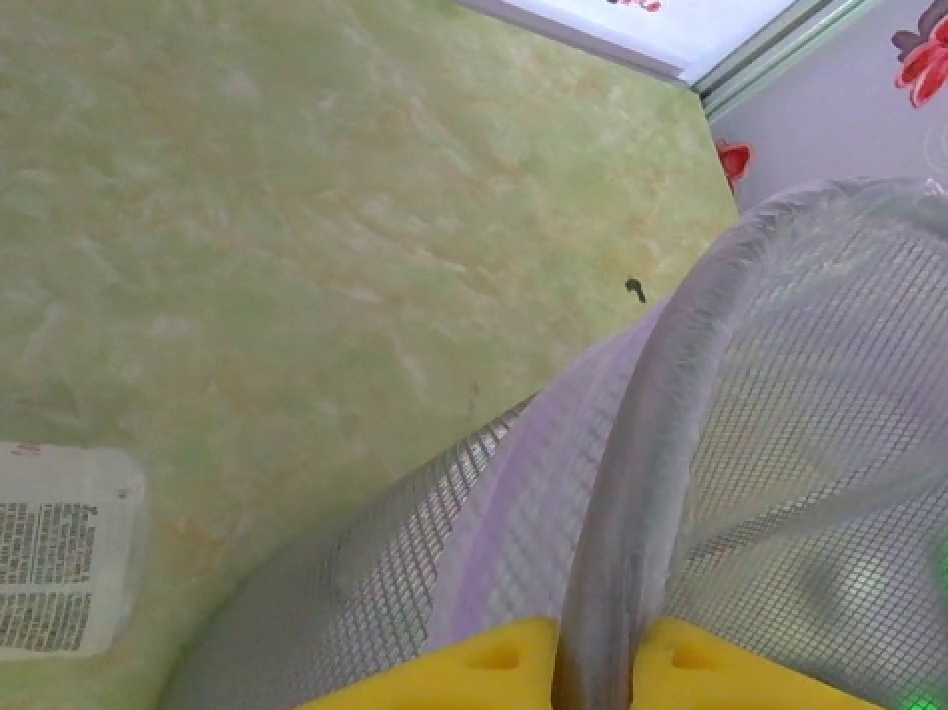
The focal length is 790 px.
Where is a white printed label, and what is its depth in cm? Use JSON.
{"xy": [24, 547], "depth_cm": 22.8}
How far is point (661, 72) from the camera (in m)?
0.76
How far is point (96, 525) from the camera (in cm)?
23.9
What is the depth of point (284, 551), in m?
0.34
